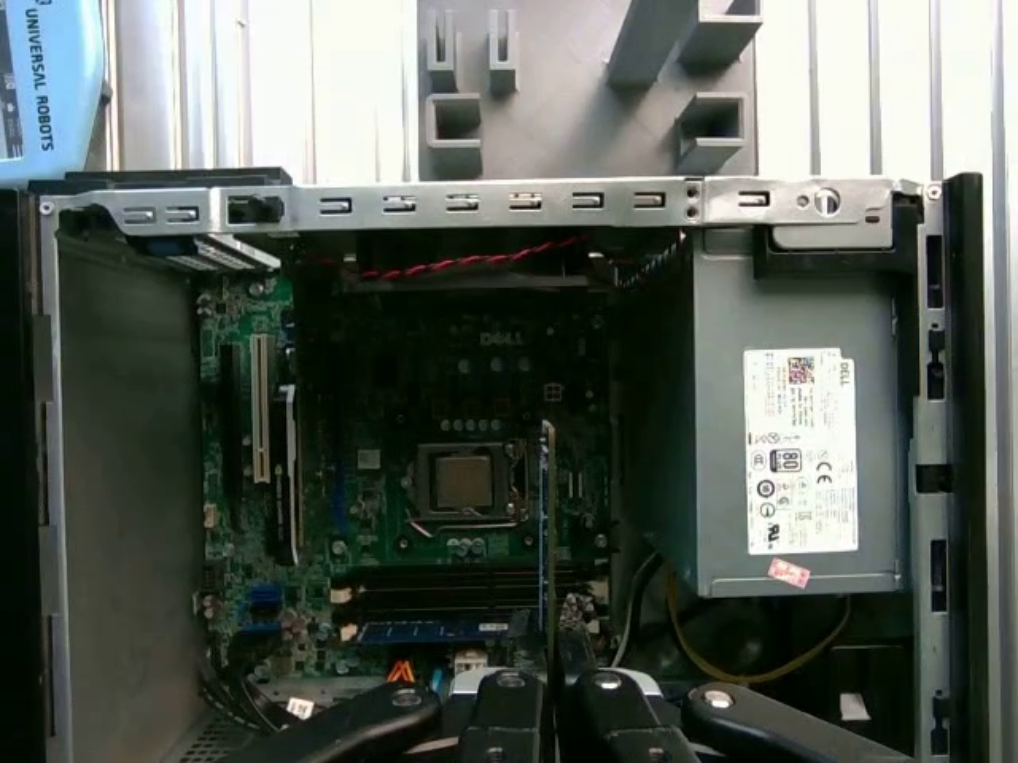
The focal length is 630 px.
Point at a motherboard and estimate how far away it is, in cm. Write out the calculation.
Position in the image: (387, 517)
Opposite edges: (204, 477), (611, 473)
Size in pixels = sqrt((611 - 204)**2 + (477 - 473)**2) = 407 px
Actual size ~ 24.3 cm
Depth = focal length * actual size / size in pixels = 630 * 24.3 / 407 = 37.6 cm
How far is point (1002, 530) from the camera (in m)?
0.40
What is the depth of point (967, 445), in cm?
22.6
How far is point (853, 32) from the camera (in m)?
0.40
